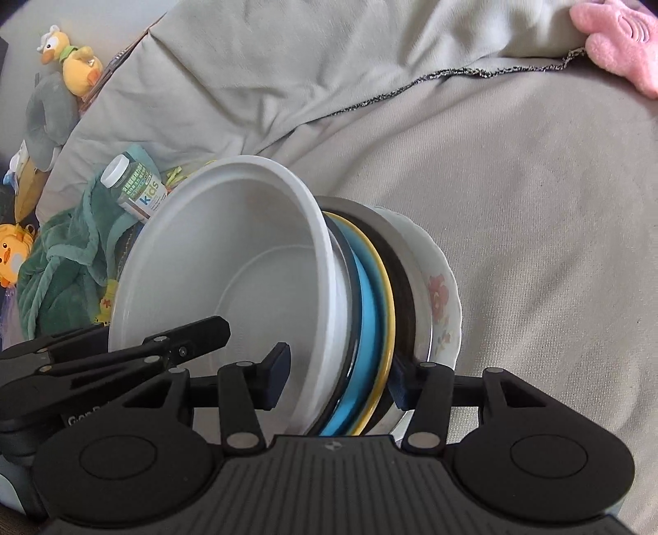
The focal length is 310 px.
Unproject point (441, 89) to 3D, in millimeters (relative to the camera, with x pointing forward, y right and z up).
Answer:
(298, 127, 223)

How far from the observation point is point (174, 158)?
1.795ft

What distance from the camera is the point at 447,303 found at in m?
0.172

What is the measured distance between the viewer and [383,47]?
30.9cm

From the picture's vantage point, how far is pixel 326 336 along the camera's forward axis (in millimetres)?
87

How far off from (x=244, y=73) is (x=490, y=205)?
0.388 metres

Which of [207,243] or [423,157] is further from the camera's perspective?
[423,157]

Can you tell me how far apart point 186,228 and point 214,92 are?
399 millimetres

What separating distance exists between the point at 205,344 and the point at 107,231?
51.1 centimetres

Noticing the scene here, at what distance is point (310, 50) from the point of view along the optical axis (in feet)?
1.075

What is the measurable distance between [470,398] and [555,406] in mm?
31

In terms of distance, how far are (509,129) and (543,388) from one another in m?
0.229

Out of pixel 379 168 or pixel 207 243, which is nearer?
pixel 207 243

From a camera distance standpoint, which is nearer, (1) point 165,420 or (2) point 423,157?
(1) point 165,420

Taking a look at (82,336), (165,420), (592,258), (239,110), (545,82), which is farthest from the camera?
(239,110)

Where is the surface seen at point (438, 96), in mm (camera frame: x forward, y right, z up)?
(295, 120, 207)

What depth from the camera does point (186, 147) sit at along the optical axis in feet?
1.723

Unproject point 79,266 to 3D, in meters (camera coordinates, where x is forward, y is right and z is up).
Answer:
(0.501, -0.557, 0.024)

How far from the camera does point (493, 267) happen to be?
200 millimetres

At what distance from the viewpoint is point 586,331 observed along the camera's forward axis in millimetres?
150

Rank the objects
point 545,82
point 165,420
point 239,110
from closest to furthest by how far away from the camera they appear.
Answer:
point 165,420 → point 545,82 → point 239,110

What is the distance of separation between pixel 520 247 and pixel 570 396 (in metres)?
0.112

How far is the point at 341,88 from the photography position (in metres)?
0.367
